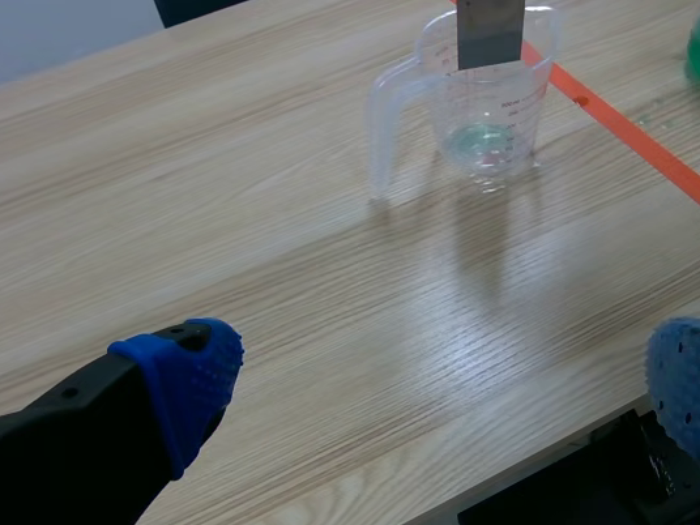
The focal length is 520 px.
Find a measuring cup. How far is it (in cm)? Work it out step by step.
Position in the image: (485, 109)
Edges: (368, 106), (542, 97)
Apparent size = √((542 - 368)² + (106 - 97)²) = 174 px
Real size ≈ 11.2 cm
Depth = focal length × real size / apparent size = 520 × 11.2 / 174 = 33.5 cm
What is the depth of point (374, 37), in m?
0.507
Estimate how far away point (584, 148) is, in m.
0.386
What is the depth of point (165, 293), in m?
0.356
